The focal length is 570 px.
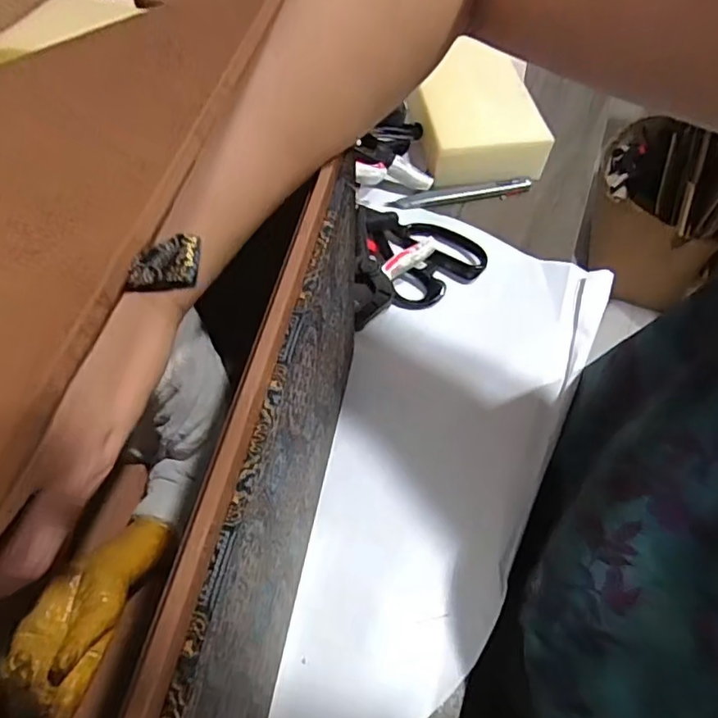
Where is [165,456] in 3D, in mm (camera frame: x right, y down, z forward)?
(-115, 58, 336)

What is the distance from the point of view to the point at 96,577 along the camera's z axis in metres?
0.26

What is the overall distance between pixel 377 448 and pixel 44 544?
9.69 inches

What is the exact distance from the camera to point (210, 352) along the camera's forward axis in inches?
12.95

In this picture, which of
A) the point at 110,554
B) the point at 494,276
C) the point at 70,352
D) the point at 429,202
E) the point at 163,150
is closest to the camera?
the point at 70,352

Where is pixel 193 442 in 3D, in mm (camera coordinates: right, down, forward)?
(-96, 48, 328)

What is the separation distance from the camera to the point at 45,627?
0.821ft

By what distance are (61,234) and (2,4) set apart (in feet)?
2.56

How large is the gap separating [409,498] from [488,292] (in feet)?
0.71

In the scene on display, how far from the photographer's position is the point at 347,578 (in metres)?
0.38

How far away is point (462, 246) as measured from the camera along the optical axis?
0.54 meters

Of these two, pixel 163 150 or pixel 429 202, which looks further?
pixel 429 202

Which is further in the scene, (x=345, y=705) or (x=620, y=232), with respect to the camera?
(x=620, y=232)

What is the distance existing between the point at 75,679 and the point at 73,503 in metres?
0.08

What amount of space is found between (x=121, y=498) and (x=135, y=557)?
2.82 inches

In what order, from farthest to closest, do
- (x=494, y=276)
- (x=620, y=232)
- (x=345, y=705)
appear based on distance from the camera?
(x=620, y=232), (x=494, y=276), (x=345, y=705)

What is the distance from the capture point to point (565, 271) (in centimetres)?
53.5

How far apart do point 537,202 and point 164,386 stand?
1.532ft

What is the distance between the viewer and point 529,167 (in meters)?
0.62

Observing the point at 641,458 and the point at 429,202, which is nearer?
the point at 641,458

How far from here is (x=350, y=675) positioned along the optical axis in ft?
1.12

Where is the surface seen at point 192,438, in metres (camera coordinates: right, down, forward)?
(-0.096, 0.046, 0.327)

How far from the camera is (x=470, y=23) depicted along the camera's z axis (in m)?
0.27
